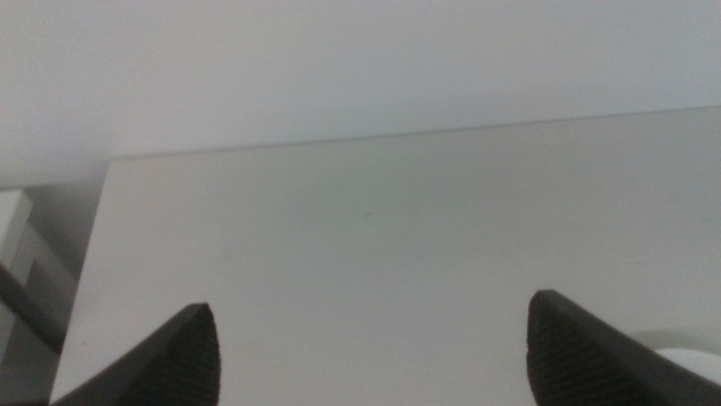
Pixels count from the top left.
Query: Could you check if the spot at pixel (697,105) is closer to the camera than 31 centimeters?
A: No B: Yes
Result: A: No
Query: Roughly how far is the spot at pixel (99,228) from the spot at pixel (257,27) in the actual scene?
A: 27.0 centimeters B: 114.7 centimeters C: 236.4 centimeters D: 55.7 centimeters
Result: A: 27.0 centimeters
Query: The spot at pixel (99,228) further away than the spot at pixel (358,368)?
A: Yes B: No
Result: A: Yes
